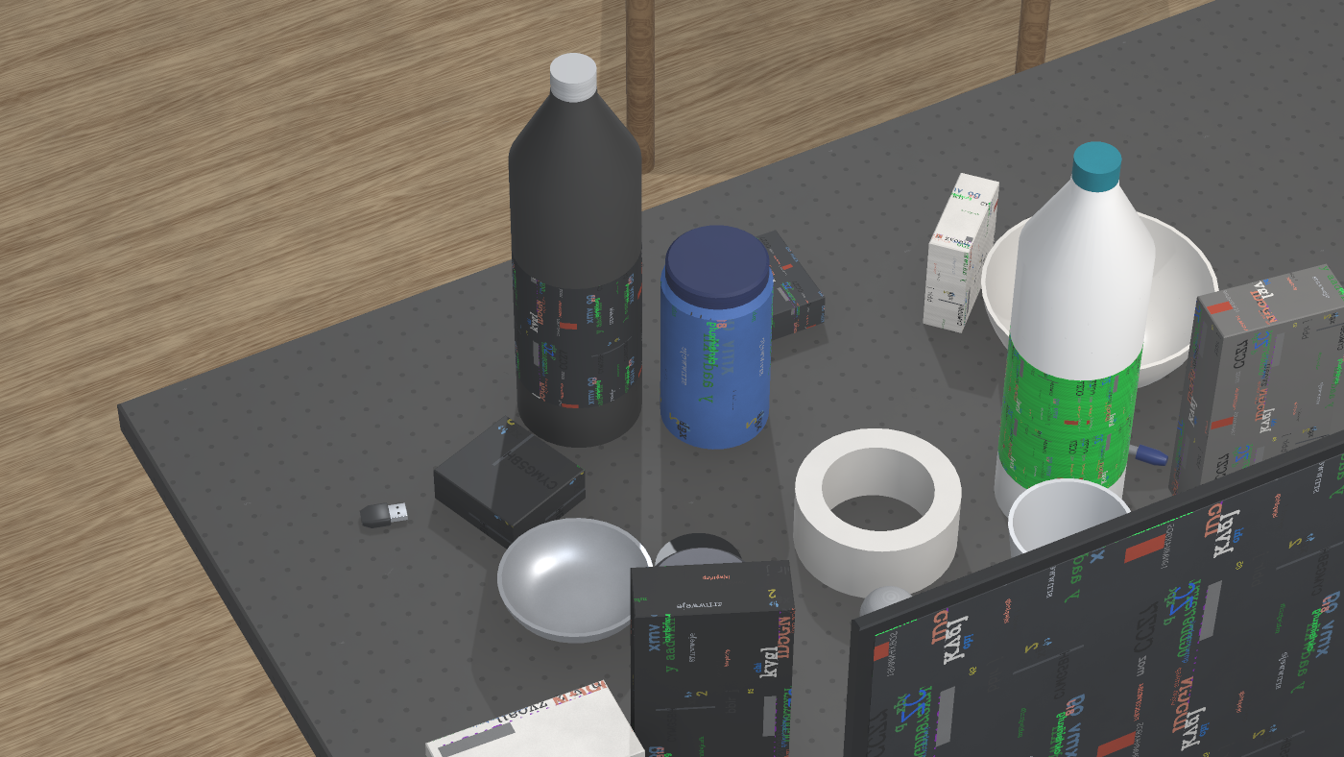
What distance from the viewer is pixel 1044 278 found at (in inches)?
92.18

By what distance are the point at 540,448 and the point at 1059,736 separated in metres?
0.656

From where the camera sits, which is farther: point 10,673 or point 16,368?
point 16,368

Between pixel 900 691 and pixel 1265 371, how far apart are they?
0.647m

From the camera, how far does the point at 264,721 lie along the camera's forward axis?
3191mm

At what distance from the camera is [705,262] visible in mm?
2468

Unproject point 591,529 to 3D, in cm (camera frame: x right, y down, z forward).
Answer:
(-5.4, 10.2, 247.4)

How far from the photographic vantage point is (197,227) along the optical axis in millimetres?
3621

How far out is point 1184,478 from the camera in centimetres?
250.0

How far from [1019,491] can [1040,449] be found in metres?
0.052

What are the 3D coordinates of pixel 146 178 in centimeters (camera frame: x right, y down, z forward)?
(-52.4, -20.0, 367.0)

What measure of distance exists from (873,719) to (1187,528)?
0.615ft

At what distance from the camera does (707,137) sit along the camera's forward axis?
3715 millimetres

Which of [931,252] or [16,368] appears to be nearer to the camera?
[931,252]

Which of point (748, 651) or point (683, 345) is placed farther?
point (683, 345)

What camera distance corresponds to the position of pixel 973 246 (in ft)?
8.510

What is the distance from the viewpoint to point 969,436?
2567mm
